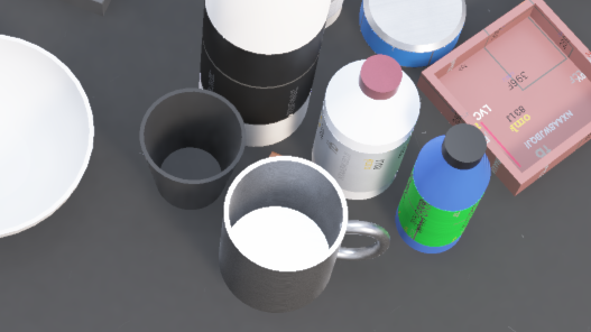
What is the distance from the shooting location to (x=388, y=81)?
3.388 feet

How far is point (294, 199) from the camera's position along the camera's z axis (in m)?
1.124

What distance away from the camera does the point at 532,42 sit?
4.019 feet

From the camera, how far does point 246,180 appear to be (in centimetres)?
106.7

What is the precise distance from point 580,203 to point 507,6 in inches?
7.31

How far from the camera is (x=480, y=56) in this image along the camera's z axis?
3.985ft

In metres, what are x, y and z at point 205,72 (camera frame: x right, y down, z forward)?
(-0.067, -0.070, 1.107)

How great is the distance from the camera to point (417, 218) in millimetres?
1096

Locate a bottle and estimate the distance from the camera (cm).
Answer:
[443,190], 104.4 cm

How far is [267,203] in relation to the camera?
1.135 metres

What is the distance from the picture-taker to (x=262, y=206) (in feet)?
3.738

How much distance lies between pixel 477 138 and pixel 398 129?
0.216ft

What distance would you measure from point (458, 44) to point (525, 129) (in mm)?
93

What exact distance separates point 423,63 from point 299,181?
0.575 ft

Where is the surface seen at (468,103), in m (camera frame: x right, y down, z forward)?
(0.141, -0.051, 1.196)
